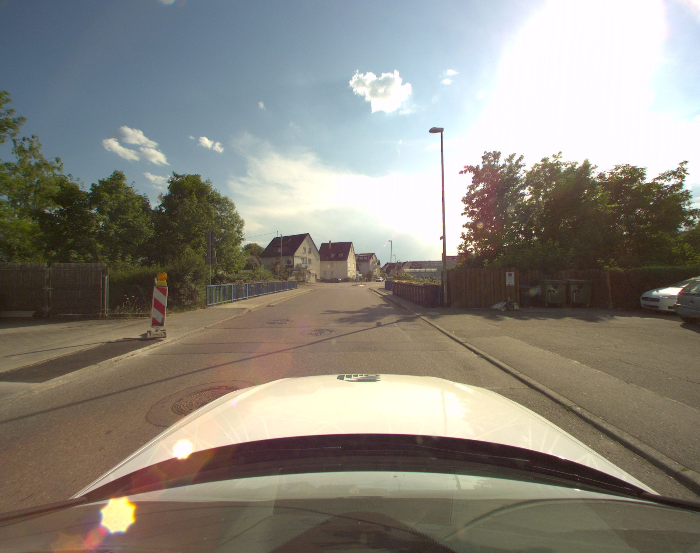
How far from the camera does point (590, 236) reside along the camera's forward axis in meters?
18.2

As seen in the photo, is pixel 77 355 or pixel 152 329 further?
pixel 152 329

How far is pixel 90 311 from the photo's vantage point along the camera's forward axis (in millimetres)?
9390

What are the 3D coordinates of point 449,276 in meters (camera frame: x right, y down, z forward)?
(4.48, 0.08, 12.41)

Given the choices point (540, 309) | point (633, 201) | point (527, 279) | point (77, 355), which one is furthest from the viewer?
point (633, 201)

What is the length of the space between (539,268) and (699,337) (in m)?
7.25

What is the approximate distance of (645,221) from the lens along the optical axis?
18750 millimetres

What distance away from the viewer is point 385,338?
6.70 metres

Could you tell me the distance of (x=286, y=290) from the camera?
26.6 m

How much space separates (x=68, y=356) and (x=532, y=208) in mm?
26678

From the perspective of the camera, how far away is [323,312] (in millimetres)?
11298

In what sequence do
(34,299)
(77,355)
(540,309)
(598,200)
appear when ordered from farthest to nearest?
(598,200)
(540,309)
(34,299)
(77,355)

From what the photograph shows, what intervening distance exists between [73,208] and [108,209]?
1978 millimetres

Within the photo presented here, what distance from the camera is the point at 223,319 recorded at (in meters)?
9.83

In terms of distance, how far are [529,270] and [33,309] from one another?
2091 cm

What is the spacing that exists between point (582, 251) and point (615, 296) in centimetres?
750

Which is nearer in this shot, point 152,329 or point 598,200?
point 152,329

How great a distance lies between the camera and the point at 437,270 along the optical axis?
155 feet

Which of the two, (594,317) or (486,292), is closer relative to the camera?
(594,317)

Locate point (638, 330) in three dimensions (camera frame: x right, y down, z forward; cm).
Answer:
(798, 154, 736)

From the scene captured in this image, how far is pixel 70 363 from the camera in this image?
4937 millimetres

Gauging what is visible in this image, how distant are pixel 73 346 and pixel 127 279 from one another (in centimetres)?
760

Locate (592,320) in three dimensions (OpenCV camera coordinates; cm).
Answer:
(818, 153, 902)
